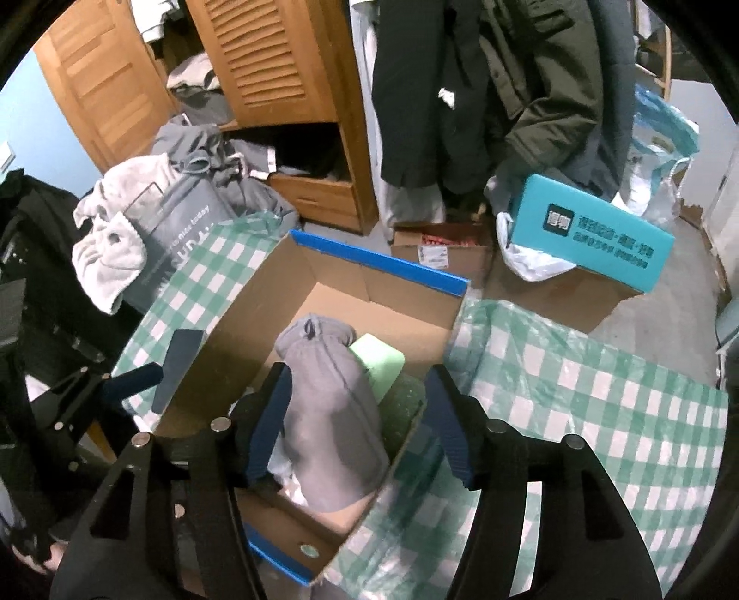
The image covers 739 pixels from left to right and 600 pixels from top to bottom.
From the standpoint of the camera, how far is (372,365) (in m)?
0.334

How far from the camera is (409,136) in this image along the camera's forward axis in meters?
0.462

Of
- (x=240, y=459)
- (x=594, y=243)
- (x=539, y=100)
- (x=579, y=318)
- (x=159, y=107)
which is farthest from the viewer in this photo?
(x=159, y=107)

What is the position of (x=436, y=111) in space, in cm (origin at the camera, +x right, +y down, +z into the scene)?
(14.2, -33.8, 42.2)

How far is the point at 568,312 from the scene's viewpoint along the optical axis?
1.753 feet

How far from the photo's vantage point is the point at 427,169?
50.4cm

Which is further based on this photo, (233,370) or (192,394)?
(233,370)

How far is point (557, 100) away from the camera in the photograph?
0.872ft

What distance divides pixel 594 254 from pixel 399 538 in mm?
526

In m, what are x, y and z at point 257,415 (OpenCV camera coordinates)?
(-0.032, 0.037, 0.081)

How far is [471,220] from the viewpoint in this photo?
0.762 metres

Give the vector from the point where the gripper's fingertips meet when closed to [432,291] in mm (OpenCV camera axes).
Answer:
(76, -43, 159)

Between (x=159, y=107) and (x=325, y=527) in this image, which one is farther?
(x=159, y=107)

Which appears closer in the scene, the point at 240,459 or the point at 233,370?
the point at 240,459

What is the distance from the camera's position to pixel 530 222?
1.355 ft

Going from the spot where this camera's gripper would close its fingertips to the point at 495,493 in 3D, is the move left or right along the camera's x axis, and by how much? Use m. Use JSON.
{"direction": "right", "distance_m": 0.031}

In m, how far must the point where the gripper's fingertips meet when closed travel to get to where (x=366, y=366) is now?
0.210

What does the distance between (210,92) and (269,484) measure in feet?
3.617

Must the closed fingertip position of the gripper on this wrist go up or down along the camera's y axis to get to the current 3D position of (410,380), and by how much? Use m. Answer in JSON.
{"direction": "down", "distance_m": 0.060}

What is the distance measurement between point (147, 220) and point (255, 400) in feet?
1.834

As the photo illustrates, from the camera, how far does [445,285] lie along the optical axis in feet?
0.866

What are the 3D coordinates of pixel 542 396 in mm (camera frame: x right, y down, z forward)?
(221, 117, 275)

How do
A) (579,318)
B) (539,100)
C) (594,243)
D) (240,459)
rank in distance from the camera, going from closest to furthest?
(240,459) → (539,100) → (594,243) → (579,318)

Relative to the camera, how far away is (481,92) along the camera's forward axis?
0.353 meters

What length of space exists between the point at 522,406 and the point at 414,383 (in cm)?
13.5

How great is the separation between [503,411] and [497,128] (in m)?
0.515

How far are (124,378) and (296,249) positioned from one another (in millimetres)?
260
